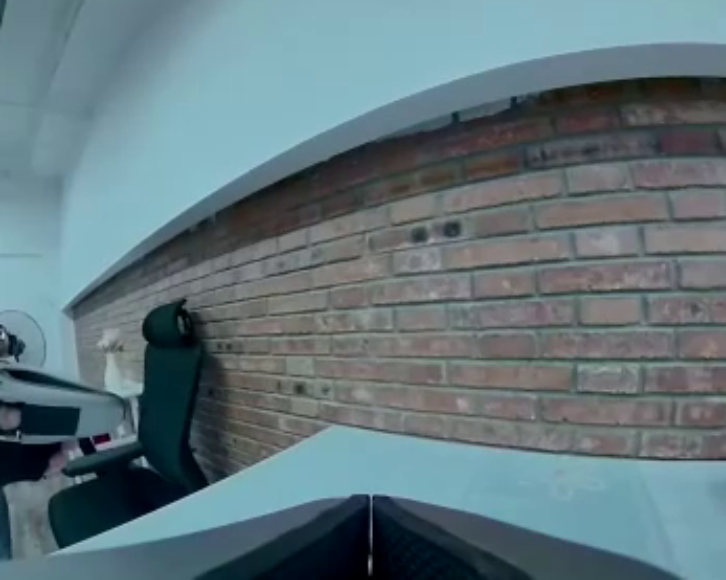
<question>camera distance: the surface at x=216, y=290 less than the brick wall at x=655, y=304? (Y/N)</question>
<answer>N</answer>
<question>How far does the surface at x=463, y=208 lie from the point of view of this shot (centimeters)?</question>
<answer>61.3</answer>
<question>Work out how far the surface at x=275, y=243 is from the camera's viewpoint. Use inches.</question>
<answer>36.0</answer>
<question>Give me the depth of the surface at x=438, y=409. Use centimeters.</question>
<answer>61.7</answer>
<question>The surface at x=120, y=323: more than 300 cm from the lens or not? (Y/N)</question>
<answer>N</answer>
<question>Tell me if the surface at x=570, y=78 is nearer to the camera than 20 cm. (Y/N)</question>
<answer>N</answer>
